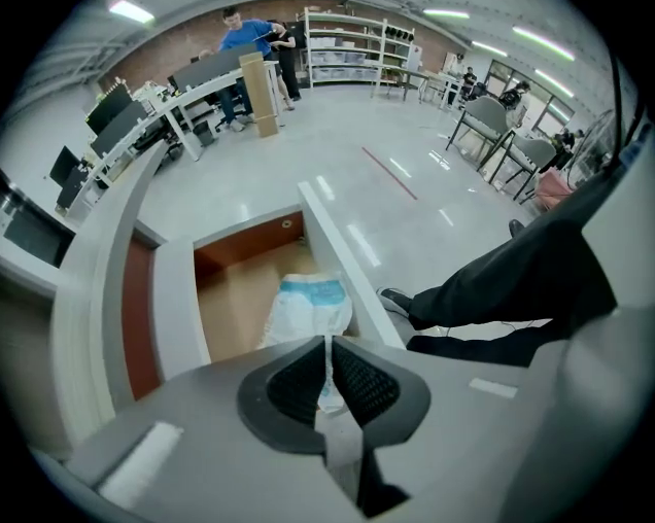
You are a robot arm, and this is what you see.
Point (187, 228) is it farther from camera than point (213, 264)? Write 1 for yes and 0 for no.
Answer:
1
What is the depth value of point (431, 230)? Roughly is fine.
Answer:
Depth: 873 mm.
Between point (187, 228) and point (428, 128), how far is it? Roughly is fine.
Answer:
About 3075 mm.
